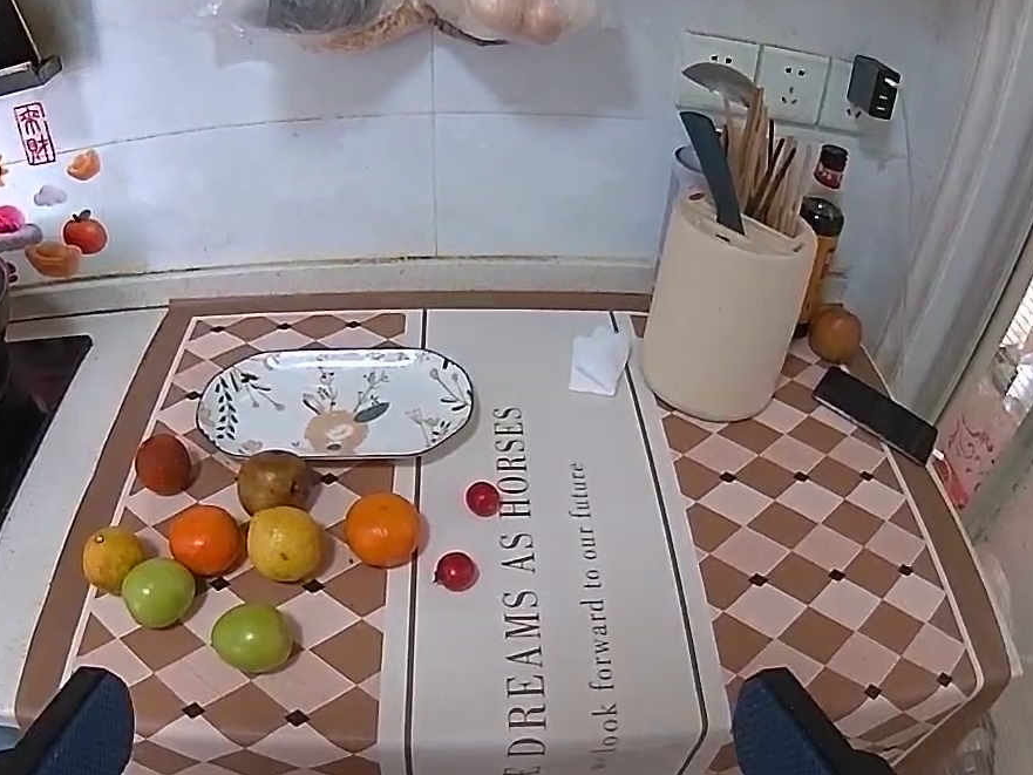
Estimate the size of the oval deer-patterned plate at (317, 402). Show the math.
True span ≈ 28.2 cm
Edge pixels: (198, 405), (473, 405)
Span in pixels = 473 − 198 = 275 px
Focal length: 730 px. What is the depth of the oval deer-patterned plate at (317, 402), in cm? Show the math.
Distance = focal length × true span ÷ span in pixels = 730 × 28.2 ÷ 275 = 74.9 cm
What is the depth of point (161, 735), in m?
0.51
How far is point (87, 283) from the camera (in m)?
0.86
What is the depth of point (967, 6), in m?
0.54
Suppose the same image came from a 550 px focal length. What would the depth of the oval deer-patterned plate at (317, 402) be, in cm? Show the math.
Distance = focal length × true span ÷ span in pixels = 550 × 28.2 ÷ 275 = 56.4 cm
